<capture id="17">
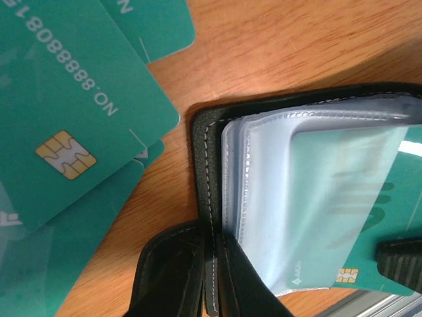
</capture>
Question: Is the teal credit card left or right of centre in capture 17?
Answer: Left

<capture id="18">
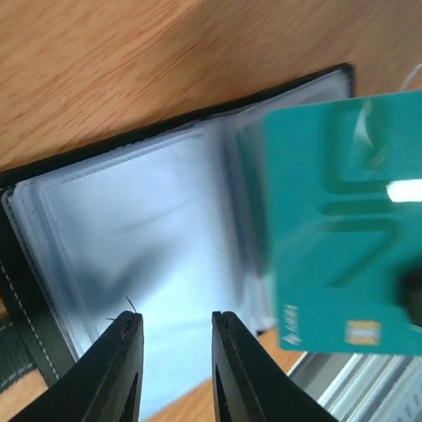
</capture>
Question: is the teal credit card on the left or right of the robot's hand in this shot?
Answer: Right

